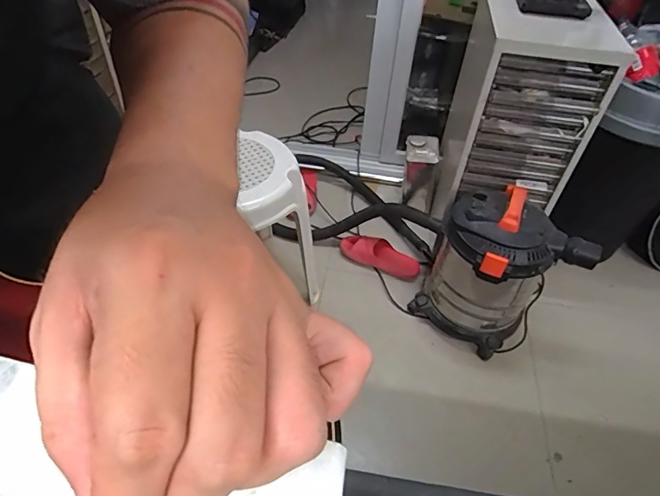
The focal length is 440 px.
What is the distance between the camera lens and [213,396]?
0.12 metres

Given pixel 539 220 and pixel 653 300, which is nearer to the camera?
pixel 539 220

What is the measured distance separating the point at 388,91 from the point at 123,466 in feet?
5.19

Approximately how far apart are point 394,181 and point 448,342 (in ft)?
2.20

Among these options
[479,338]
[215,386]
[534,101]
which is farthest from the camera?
[479,338]

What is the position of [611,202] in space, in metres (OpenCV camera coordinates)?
(0.868, -0.141, 1.355)

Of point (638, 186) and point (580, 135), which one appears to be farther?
point (638, 186)

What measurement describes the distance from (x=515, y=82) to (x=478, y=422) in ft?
2.71

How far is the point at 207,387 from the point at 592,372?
136.1cm

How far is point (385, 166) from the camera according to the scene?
1.67 m

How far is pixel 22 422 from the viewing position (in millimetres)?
168

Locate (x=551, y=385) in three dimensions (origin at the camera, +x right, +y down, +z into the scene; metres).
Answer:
(0.608, 0.377, 1.205)

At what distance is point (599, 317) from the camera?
4.286 ft

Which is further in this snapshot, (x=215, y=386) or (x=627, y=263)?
(x=627, y=263)

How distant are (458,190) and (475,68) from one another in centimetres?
45.8

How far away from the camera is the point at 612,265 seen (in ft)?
4.68

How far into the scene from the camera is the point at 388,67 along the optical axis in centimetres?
150.1

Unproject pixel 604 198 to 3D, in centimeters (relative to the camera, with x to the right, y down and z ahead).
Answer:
(85.4, -15.5, 136.9)

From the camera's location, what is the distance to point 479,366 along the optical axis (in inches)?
46.01

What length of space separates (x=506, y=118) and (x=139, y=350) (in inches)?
43.45

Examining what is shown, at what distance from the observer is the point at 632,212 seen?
1319mm

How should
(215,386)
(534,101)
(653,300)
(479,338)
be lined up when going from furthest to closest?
(653,300)
(479,338)
(534,101)
(215,386)

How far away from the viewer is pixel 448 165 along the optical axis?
1.52 meters
